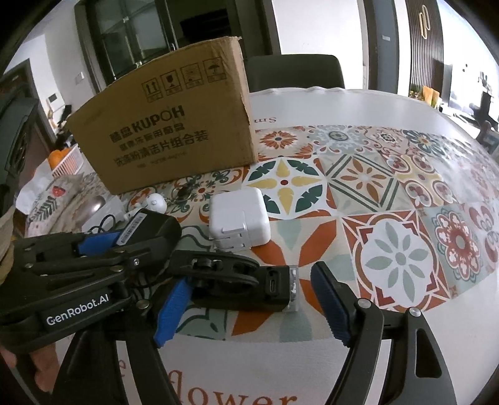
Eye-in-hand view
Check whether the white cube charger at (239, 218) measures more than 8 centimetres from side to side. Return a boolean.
false

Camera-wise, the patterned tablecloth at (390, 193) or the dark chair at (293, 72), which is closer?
The patterned tablecloth is closest.

